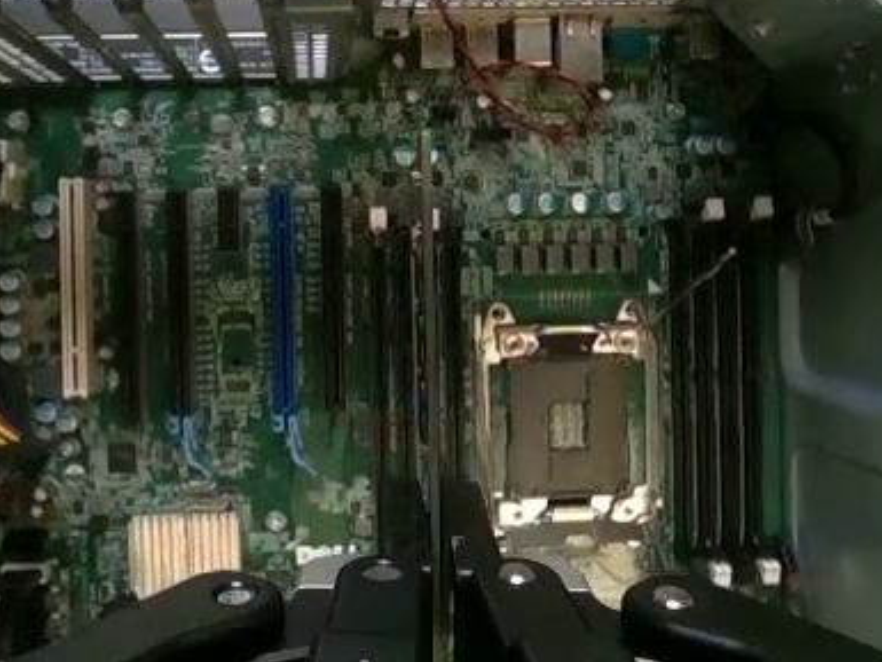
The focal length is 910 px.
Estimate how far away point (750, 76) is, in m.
0.380
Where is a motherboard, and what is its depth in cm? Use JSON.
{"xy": [205, 243], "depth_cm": 36.8}
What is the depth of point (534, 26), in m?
0.347
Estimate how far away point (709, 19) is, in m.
0.352
